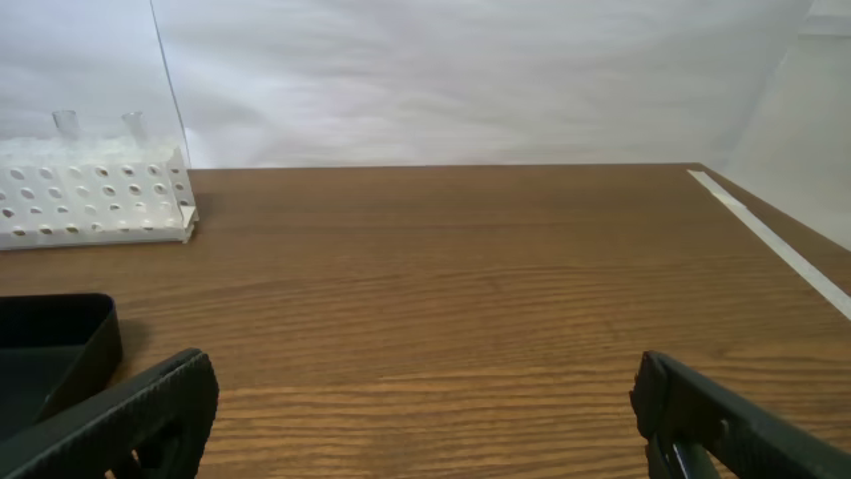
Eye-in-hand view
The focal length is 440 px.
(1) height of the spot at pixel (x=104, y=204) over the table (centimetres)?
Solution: approximately 4.8 cm
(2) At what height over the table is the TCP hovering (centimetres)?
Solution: approximately 17.3 cm
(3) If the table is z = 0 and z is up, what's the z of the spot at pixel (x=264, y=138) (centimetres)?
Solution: approximately 4.3 cm
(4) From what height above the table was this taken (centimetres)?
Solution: approximately 25.3 cm
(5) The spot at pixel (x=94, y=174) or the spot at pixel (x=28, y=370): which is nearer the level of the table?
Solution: the spot at pixel (x=28, y=370)
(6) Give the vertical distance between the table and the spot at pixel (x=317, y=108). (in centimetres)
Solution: approximately 8.4 cm
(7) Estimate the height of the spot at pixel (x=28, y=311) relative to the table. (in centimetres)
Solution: approximately 3.6 cm
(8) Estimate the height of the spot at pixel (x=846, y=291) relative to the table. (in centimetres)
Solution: approximately 0.0 cm
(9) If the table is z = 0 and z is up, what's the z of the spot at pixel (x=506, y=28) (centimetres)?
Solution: approximately 18.7 cm
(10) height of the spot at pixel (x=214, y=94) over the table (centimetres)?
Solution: approximately 10.0 cm
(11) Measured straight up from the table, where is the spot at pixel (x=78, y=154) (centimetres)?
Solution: approximately 9.2 cm
